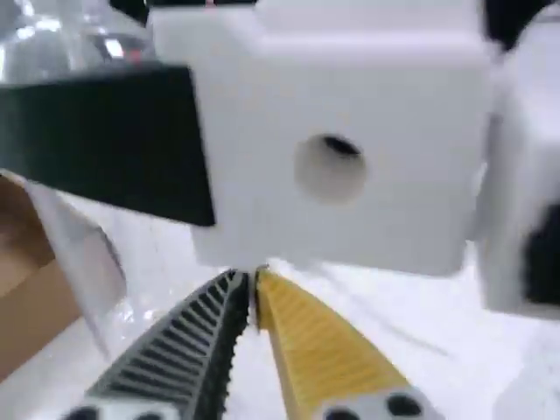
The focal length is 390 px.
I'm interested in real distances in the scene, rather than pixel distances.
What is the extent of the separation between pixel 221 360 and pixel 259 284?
0.031 m

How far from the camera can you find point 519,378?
0.219 meters

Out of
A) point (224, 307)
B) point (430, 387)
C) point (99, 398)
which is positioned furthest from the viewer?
point (430, 387)

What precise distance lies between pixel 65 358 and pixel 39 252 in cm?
11.9

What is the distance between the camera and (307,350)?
0.094 m

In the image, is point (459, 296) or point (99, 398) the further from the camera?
point (459, 296)

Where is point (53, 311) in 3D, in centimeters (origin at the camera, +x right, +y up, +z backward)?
(-15.0, -6.5, -25.9)

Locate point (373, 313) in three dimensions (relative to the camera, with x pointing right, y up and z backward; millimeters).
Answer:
(60, -67, -260)

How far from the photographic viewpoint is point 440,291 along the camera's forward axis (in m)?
0.268

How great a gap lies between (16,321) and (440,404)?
9.91 inches

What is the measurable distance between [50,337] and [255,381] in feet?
0.471

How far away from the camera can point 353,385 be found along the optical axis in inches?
3.26

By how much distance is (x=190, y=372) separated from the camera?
86mm

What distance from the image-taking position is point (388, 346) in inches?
9.51

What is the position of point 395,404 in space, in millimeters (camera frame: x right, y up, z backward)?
(22, -38, -77)

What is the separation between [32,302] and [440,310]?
0.847ft

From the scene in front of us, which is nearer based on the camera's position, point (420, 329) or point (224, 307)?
point (224, 307)

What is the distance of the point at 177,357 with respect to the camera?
89 mm

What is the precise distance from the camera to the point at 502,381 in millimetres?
218

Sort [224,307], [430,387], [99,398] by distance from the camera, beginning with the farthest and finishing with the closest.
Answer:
[430,387]
[224,307]
[99,398]

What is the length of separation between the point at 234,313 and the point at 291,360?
0.087 ft

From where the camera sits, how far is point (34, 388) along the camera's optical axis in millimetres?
240

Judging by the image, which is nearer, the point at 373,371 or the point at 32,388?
the point at 373,371
